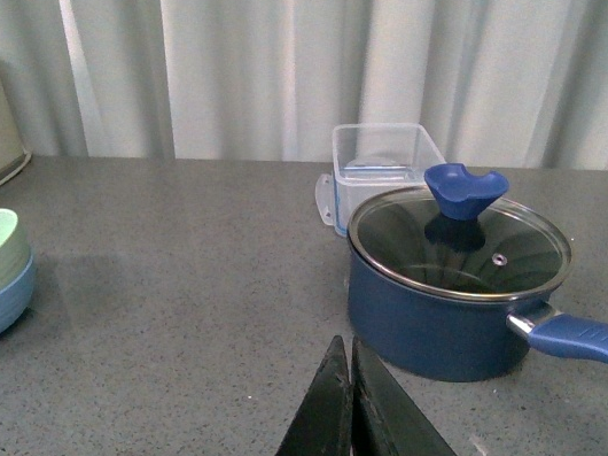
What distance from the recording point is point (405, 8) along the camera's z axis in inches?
24.42

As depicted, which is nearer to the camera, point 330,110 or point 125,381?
point 125,381

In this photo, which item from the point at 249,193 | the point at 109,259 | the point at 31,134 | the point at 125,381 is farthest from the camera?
the point at 31,134

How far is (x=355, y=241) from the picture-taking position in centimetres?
35.1

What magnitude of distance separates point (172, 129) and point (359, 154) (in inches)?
12.04

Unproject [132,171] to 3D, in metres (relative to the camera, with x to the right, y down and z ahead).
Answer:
(-0.269, -0.088, 0.713)

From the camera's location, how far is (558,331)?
10.94 inches

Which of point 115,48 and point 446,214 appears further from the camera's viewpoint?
point 115,48

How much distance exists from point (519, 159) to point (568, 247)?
0.433 m

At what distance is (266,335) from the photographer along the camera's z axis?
38.6 cm

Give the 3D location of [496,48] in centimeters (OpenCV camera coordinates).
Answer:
(26.9, -25.1, 65.0)

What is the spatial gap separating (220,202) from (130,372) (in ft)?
1.004

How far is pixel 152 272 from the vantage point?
0.471 m

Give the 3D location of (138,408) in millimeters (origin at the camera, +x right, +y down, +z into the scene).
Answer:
(-119, 129, 320)

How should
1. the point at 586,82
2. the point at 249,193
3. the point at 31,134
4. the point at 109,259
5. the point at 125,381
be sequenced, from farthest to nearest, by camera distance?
the point at 31,134
the point at 586,82
the point at 249,193
the point at 109,259
the point at 125,381

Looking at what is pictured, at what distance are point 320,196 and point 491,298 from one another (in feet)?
1.146

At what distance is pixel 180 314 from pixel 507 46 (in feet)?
1.859

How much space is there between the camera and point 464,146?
732 mm

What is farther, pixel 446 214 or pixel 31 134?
pixel 31 134

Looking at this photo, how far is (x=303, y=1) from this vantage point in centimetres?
62.4

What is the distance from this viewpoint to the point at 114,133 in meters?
0.747

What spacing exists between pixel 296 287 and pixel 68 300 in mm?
220

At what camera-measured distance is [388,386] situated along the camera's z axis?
8.1cm
